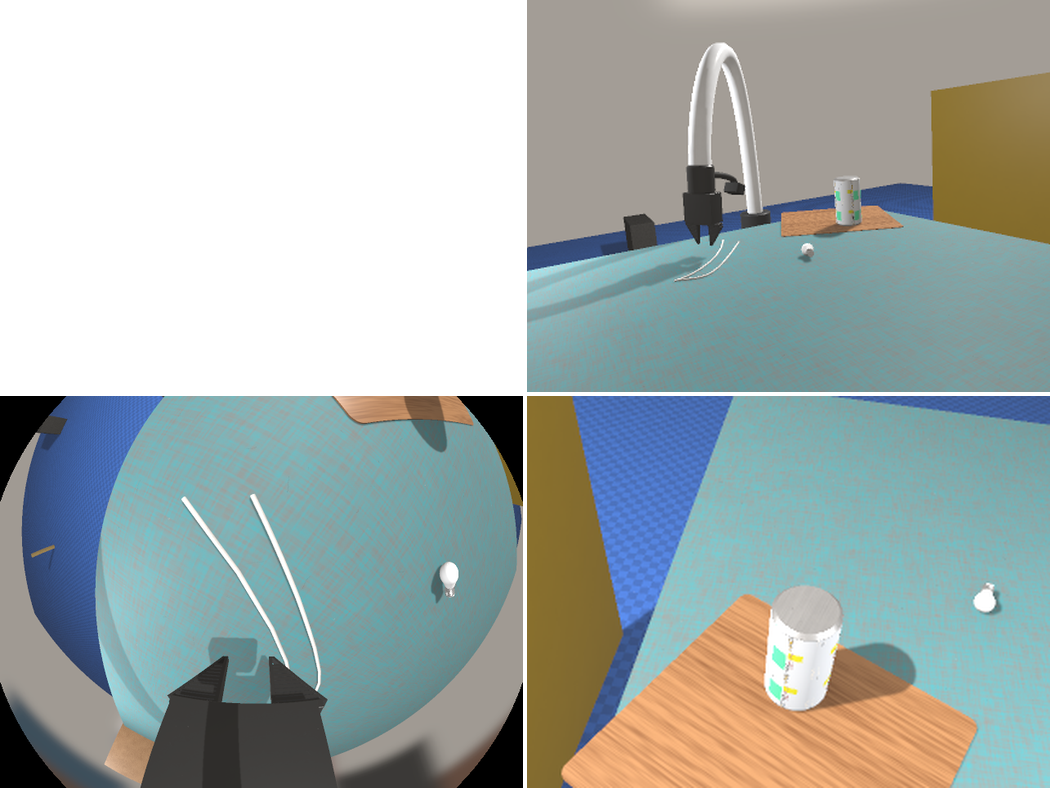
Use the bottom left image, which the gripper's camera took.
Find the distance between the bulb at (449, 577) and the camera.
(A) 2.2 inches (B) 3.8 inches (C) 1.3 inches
B
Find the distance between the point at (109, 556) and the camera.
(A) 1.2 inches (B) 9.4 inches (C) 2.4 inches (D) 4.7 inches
D
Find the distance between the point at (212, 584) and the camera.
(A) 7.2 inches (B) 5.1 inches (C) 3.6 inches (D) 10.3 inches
B
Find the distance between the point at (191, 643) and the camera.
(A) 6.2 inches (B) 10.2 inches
A
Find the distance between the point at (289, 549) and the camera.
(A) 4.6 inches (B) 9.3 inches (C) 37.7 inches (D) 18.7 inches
A
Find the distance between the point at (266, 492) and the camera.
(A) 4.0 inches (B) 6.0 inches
A
